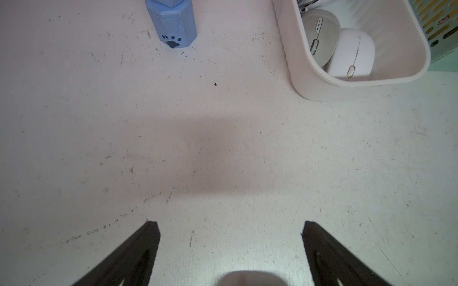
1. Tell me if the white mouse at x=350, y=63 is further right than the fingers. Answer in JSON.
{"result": true}
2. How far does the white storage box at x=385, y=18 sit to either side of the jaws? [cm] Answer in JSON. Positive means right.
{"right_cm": 23.0}
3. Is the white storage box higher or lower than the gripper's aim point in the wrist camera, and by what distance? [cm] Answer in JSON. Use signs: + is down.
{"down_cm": -13.3}
